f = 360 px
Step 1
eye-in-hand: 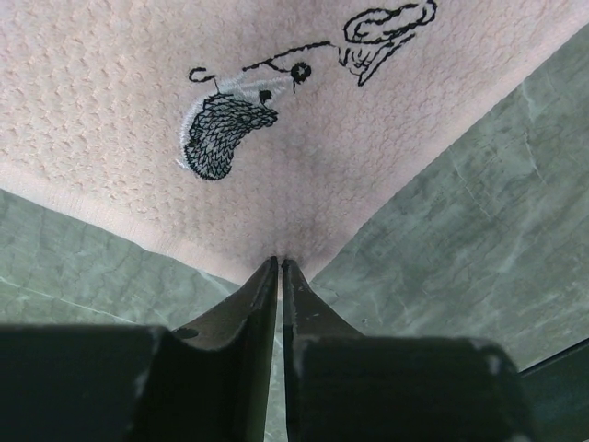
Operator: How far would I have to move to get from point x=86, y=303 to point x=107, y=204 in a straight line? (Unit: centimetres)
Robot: about 5.8 cm
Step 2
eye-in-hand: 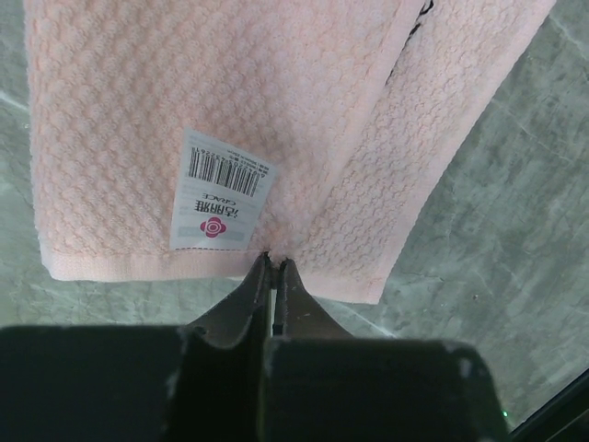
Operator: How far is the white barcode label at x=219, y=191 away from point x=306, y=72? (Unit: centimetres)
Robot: about 5.1 cm
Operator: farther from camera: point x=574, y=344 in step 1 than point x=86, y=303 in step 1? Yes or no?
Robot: yes
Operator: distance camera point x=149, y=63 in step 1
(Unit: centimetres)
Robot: about 10.0 cm
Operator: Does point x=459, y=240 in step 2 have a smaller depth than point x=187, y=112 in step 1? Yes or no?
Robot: no
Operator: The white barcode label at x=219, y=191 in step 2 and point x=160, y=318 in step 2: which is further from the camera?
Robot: point x=160, y=318 in step 2
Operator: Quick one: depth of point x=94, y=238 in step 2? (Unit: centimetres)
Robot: about 12.8 cm
